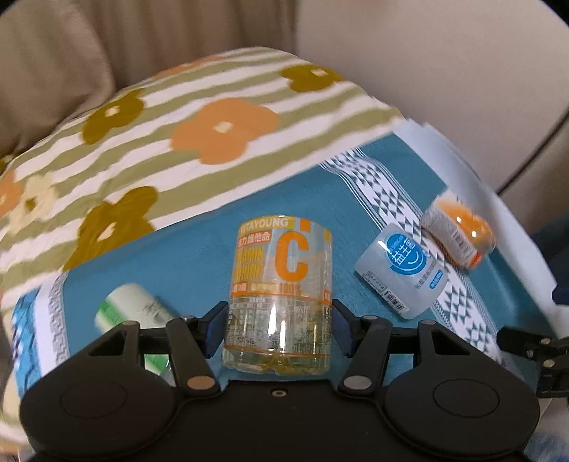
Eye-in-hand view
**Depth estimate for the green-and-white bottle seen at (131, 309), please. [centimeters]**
18.6 centimeters.

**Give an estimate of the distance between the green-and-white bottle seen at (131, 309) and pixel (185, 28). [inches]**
49.8 inches.

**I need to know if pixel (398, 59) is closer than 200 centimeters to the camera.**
Yep.

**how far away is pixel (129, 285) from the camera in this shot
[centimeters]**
20.6 centimeters.

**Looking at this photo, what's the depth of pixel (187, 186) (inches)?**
22.2 inches.

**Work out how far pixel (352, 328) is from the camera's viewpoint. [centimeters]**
10.2 centimeters.

